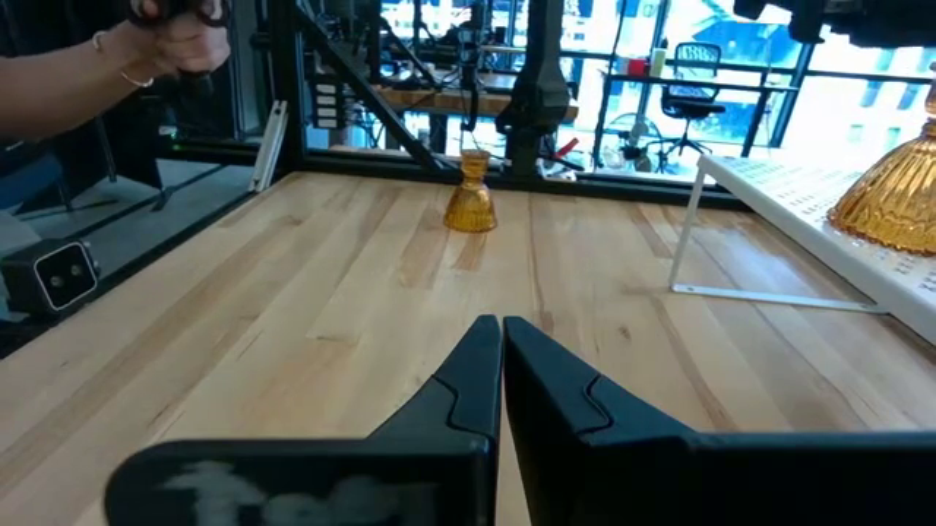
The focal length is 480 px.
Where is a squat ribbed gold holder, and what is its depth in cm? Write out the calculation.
Location: (470, 212)
Endpoints: (470, 151), (470, 231)
Size in pixels = 231 − 151 = 80 px
Physical size ≈ 9.7 cm
Depth = focal length × physical size ÷ size in pixels = 480 × 9.7 ÷ 80 = 58.2 cm
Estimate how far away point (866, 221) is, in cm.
25.8
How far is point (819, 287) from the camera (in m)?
0.505
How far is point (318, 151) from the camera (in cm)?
77.8
